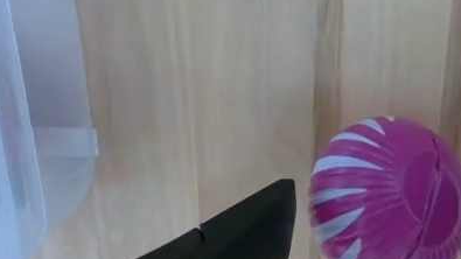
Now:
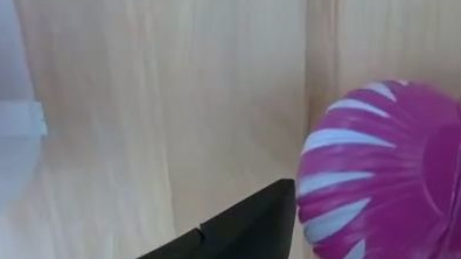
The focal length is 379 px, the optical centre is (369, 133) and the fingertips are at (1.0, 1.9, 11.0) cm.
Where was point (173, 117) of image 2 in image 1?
[204, 138]
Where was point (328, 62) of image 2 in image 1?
[332, 92]
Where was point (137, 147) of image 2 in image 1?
[173, 164]
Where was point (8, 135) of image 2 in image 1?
[67, 157]
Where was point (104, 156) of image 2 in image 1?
[146, 173]
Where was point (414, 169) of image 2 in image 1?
[397, 187]
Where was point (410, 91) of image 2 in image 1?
[395, 126]
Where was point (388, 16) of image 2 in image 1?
[381, 61]
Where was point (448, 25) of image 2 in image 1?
[428, 70]
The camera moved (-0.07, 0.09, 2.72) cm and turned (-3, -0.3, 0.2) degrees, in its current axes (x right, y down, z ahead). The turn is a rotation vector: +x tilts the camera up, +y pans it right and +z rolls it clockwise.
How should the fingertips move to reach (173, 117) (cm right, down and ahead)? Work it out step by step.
In image 1: (204, 138)
Lens distortion: small
Without the rotation = (204, 138) rotated by (3, 0.3, -0.2) degrees = (206, 119)
Disparity in x = 206 - 173 = 33 px
Pixels from centre = 206 - 369 = -163 px
Depth = (focal length * move right - pixels from centre * move ahead) / disparity = (379 * (-0.07) - (-163) * 2.72) / 33 = (-26.53 - (-443.36)) / 33 = 416.83 / 33 = 12.6 cm
Right of the camera = (x - centre x) * depth / focal length = (173 - 369) * 12.6 / 379 = -6.5 cm
Down from the camera = (y - centre y) * depth / focal length = (117 - 133) * 12.6 / 379 = -0.5 cm
Offset = (right, down, depth) - fingertips = (-6.5, -0.5, 12.6) - (1.0, 1.9, 11.0) = (-7.5, -2.4, 1.6) cm
Is that point where the fingertips would close? no
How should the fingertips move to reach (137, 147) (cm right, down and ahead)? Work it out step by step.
In image 1: (173, 164)
Lens distortion: small
Without the rotation = (173, 164) rotated by (3, 0.3, -0.2) degrees = (176, 145)
Disparity in x = 176 - 137 = 39 px
Pixels from centre = 176 - 369 = -193 px
Depth = (focal length * move right - pixels from centre * move ahead) / disparity = (379 * (-0.07) - (-193) * 2.72) / 39 = (-26.53 - (-524.96)) / 39 = 498.43 / 39 = 12.8 cm
Right of the camera = (x - centre x) * depth / focal length = (137 - 369) * 12.8 / 379 = -7.8 cm
Down from the camera = (y - centre y) * depth / focal length = (147 - 133) * 12.8 / 379 = 0.5 cm
Offset = (right, down, depth) - fingertips = (-7.8, 0.5, 12.8) - (1.0, 1.9, 11.0) = (-8.8, -1.4, 1.8) cm
Is that point where the fingertips would close? no
